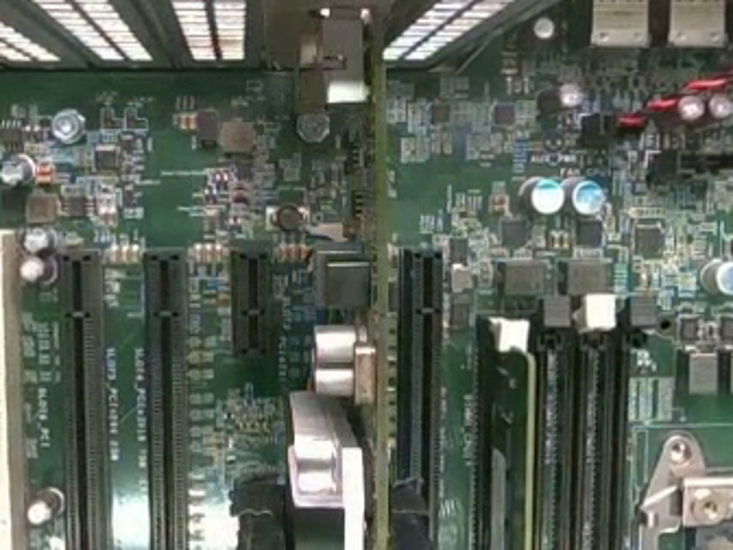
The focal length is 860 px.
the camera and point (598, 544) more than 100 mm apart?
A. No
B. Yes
B
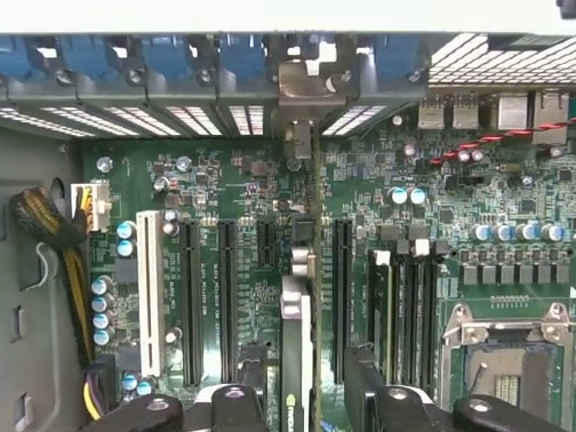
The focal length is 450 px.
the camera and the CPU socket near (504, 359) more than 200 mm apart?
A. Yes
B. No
A
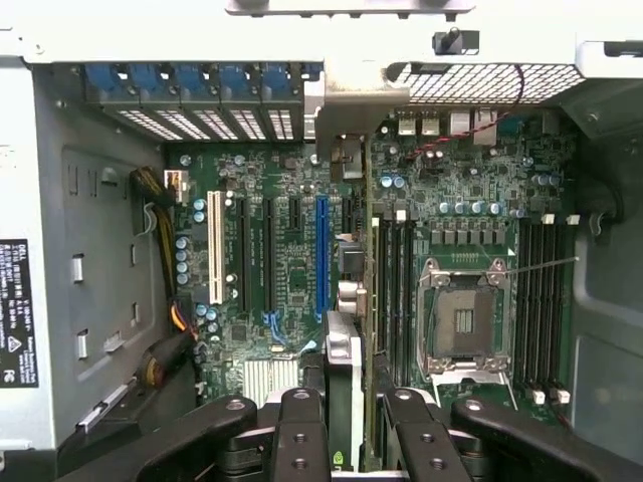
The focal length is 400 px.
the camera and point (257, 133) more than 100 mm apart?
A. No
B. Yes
B
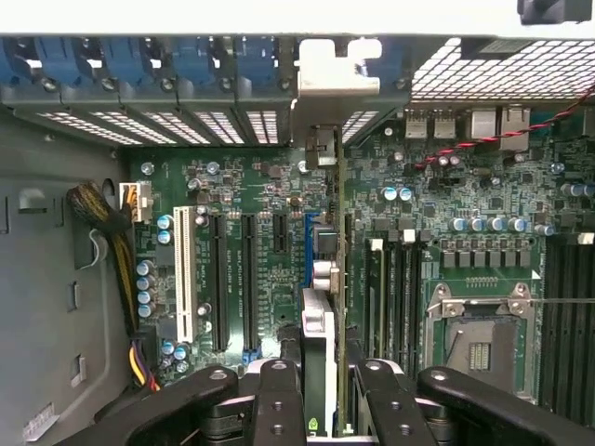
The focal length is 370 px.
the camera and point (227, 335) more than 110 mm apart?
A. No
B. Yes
B
